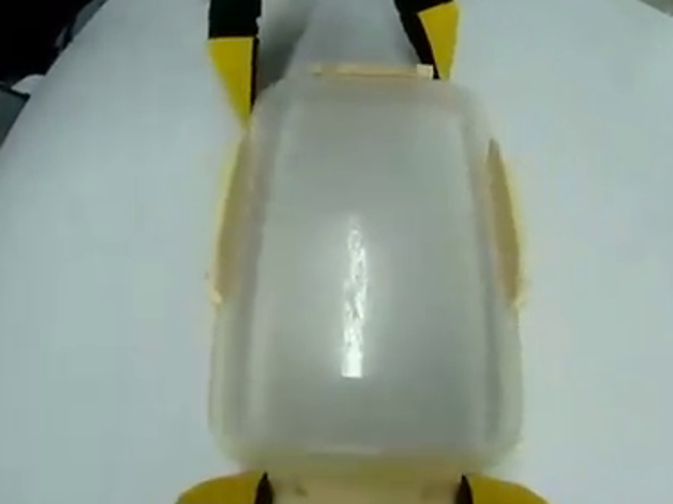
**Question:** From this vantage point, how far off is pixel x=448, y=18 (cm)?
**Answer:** 14.8 cm.

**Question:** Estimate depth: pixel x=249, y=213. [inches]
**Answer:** 5.8 in.

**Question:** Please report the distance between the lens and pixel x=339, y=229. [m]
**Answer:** 0.141 m.

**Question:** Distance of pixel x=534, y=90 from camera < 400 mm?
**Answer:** Yes.

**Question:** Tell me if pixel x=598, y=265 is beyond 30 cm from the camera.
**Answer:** No.

